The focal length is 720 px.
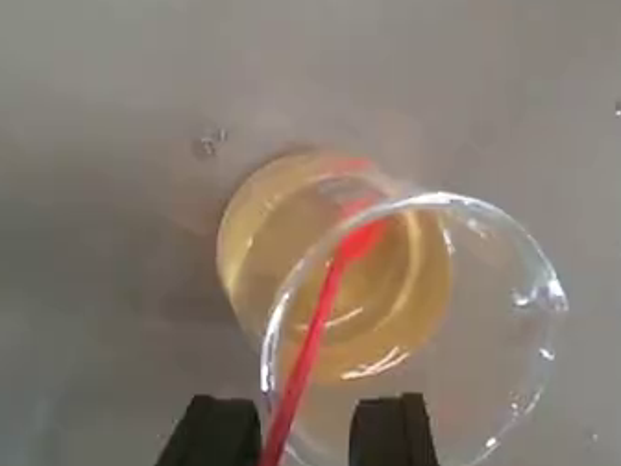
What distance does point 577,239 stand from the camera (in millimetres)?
290

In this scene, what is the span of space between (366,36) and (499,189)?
80mm

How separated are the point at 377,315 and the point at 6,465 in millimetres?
137

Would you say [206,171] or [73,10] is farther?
[206,171]

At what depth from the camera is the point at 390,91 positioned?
253 millimetres

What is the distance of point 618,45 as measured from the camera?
0.272 m

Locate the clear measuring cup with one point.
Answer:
(499,317)

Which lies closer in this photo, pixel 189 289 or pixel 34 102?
pixel 34 102

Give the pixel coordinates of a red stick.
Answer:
[315, 339]

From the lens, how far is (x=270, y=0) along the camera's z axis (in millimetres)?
235

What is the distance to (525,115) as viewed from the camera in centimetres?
26.9

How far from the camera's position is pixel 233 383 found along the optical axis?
10.52 inches

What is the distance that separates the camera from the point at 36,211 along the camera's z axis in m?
0.234

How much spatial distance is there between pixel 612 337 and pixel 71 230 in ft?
0.745

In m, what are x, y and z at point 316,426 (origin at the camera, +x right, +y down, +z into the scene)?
(0.002, 0.051, 0.192)

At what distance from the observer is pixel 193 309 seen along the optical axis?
0.840ft

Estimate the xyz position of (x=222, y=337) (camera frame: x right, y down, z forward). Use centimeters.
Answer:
(-3.1, 3.7, 26.2)

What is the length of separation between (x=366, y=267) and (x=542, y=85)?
9.9 cm

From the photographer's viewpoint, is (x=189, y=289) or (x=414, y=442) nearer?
(x=414, y=442)
